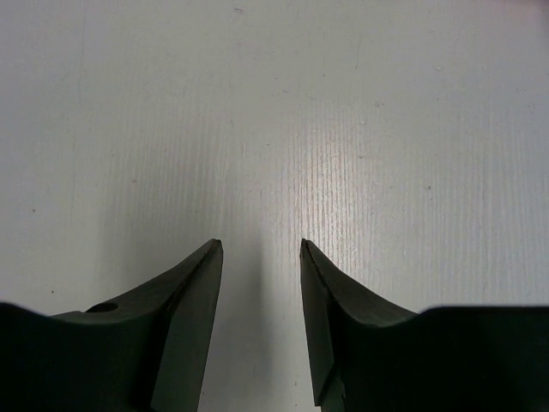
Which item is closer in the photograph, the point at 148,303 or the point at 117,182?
the point at 148,303

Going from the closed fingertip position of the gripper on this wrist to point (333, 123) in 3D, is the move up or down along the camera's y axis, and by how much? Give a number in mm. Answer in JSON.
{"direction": "up", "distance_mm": 79}

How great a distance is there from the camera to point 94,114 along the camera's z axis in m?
0.231

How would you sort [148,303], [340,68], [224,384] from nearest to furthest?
[148,303]
[224,384]
[340,68]

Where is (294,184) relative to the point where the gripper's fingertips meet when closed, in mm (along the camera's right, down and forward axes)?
(20, -35, 84)

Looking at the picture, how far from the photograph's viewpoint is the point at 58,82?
0.760 ft

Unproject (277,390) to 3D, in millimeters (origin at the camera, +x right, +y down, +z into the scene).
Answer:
(2, 119, 223)

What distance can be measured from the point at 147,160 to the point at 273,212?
9.3cm

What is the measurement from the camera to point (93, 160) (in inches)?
8.99

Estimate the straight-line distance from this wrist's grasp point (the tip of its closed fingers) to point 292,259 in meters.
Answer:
0.084

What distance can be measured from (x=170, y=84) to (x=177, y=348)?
20.2 cm

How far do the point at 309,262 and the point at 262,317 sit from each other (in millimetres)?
120

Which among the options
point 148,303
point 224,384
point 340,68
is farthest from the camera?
point 340,68

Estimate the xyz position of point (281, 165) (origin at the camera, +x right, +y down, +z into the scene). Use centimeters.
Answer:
(0.5, -3.2, 23.4)

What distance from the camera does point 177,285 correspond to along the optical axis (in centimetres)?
9.3

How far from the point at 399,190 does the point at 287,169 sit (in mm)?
80

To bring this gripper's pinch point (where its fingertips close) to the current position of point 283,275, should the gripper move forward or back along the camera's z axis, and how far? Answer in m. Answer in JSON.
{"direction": "forward", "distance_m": 0.079}

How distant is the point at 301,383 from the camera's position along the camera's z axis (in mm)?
224

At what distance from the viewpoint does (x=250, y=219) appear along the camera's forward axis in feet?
0.756

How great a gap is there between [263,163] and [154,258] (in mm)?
98

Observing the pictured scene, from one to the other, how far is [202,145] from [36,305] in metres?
0.153

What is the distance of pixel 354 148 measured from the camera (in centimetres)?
23.8

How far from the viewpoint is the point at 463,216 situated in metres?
0.238

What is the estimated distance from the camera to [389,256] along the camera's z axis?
0.233 metres

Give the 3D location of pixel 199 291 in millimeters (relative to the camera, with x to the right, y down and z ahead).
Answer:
(-24, 25, 105)

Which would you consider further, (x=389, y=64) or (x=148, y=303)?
(x=389, y=64)
